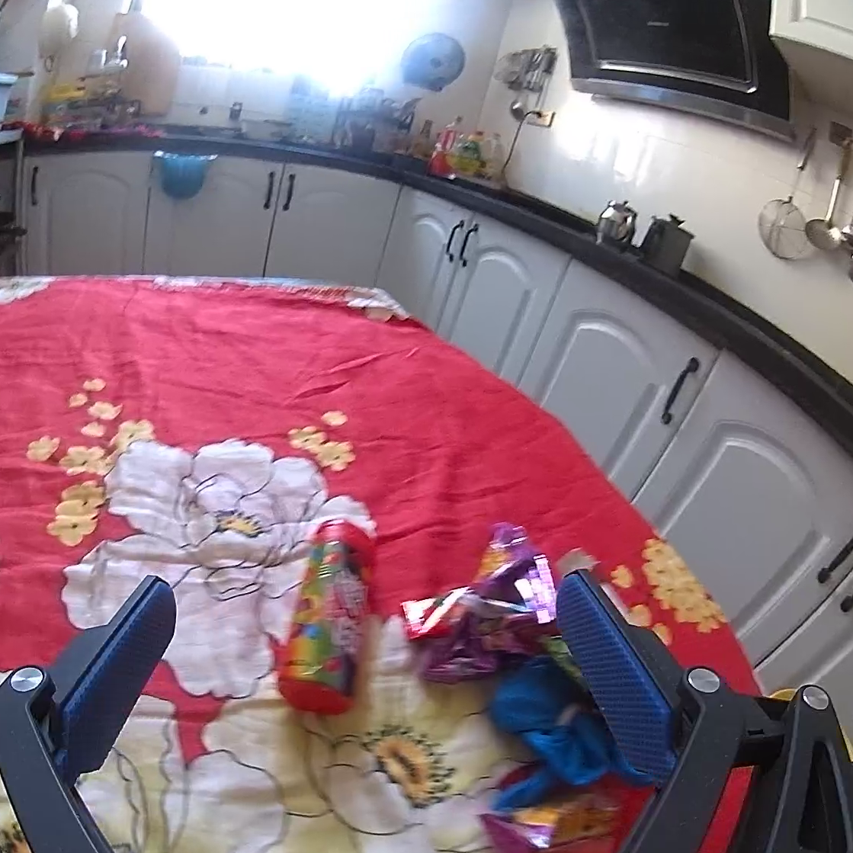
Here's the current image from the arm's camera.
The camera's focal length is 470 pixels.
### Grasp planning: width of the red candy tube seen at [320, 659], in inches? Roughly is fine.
1 in

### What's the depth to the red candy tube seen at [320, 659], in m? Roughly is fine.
0.17 m

